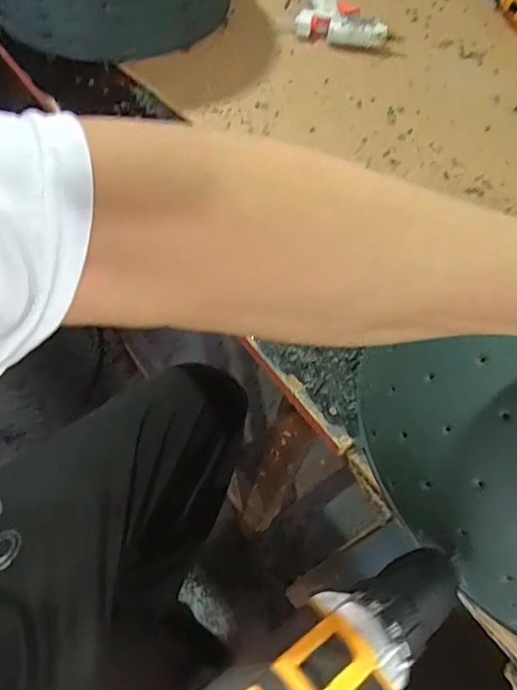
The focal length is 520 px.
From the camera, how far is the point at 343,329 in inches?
8.43

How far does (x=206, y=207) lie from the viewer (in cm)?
16.8

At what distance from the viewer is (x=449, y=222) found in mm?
204

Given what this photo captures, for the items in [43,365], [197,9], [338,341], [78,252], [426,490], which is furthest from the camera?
[43,365]

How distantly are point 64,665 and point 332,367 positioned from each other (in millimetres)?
335

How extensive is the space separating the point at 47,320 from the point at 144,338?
3.621 ft

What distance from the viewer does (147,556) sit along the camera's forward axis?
1.760ft

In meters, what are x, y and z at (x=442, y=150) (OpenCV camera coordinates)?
(0.199, -0.211, 0.567)

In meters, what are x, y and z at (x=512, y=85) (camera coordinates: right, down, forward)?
(0.309, -0.316, 0.637)

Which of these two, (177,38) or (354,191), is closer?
(354,191)

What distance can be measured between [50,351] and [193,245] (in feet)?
2.721

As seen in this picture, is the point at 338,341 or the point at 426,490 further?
the point at 426,490

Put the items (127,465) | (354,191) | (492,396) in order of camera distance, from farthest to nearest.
(127,465)
(492,396)
(354,191)

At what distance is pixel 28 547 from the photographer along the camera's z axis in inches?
18.29

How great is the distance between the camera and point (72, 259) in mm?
162

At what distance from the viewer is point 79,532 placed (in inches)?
18.97

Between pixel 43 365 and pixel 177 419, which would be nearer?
pixel 177 419

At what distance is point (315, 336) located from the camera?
0.715 feet

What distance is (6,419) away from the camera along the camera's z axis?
0.988 metres

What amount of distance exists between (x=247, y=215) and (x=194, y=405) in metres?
0.399

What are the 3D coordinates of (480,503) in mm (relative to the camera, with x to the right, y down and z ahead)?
(126, 90, 304)
